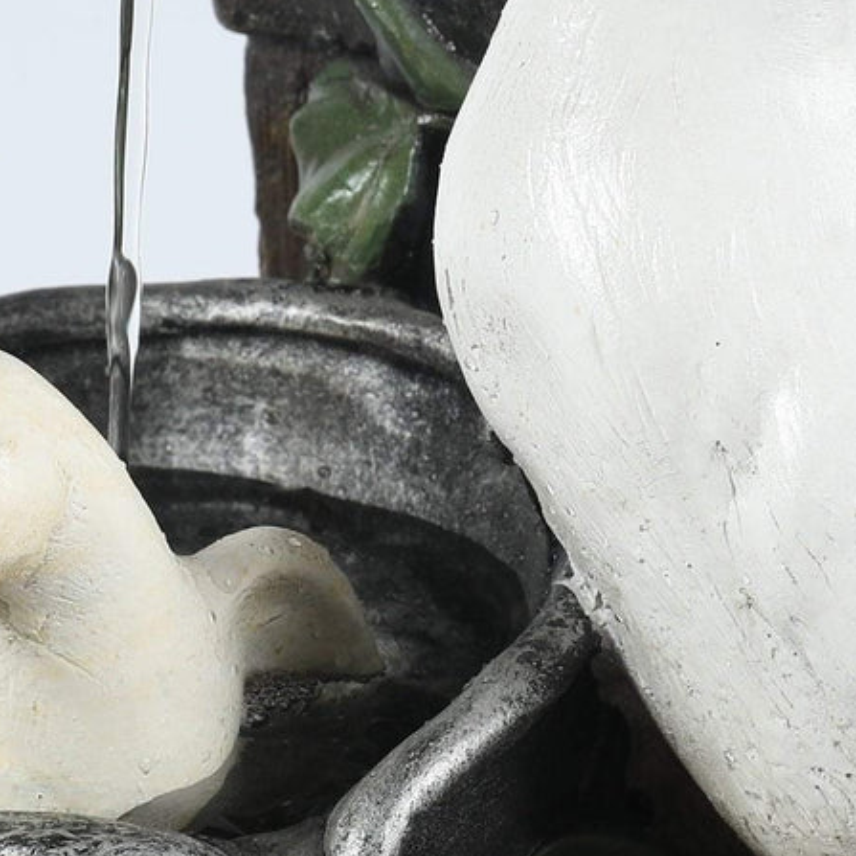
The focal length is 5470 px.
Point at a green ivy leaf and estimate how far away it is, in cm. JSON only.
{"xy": [357, 167], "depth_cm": 84.3}
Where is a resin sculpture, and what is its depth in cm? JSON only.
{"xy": [33, 596], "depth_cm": 69.9}
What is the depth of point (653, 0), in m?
0.69
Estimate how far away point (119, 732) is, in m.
0.70
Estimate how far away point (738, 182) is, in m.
0.68
